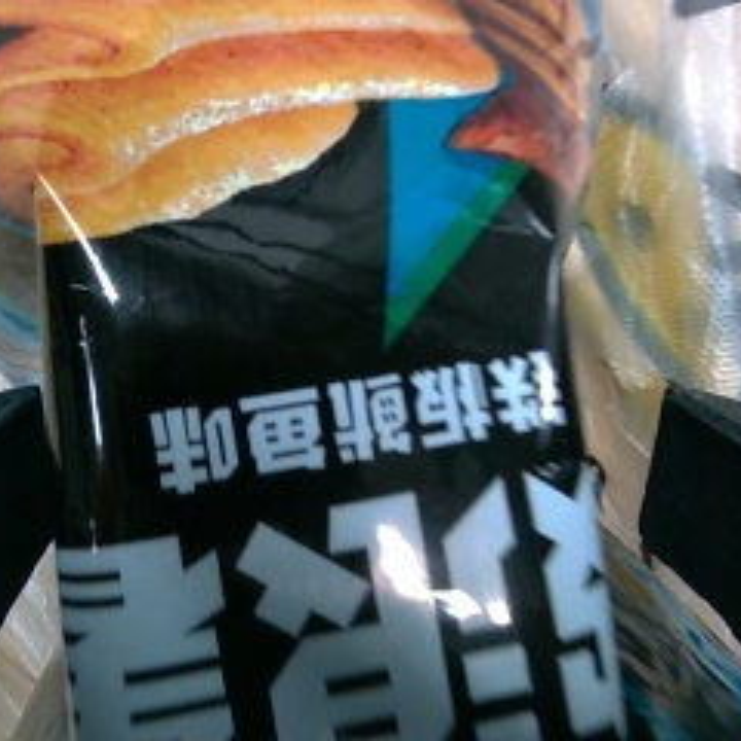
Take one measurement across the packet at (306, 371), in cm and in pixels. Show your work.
True size ≈ 4.3 cm
Edges: (48, 385), (566, 358)
Apparent size = √((566 - 48)² + (385 - 358)²) = 519 px
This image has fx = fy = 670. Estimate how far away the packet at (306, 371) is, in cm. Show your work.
Distance from the camera = focal length × true size / apparent size = 670 × 4.3 / 519 = 5.6 cm
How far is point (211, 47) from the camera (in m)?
0.064
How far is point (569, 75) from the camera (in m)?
0.076
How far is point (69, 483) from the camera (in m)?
0.048
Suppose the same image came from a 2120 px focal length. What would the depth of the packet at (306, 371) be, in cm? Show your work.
Distance from the camera = focal length × true size / apparent size = 2120 × 4.3 / 519 = 17.6 cm
